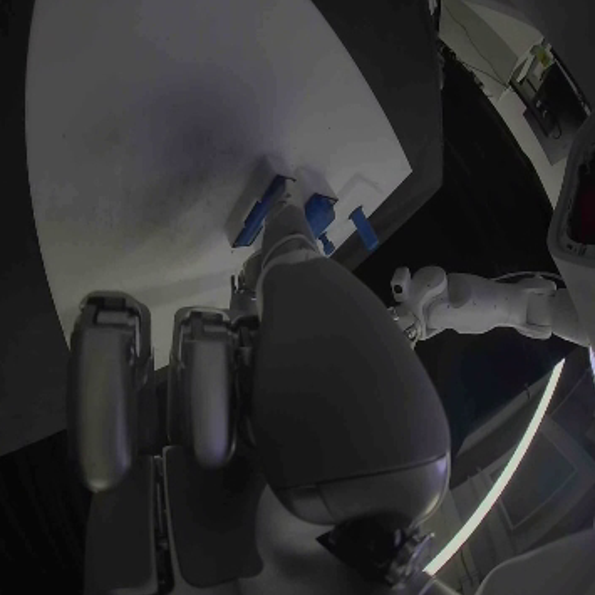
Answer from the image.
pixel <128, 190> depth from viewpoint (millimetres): 76
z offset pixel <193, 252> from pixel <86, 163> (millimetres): 91
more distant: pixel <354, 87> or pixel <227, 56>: pixel <354, 87>
